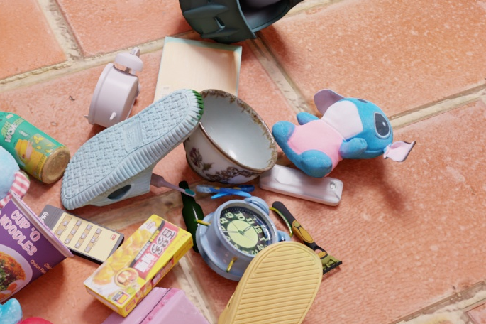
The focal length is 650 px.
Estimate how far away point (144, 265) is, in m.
0.91
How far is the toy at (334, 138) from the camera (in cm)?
104.9
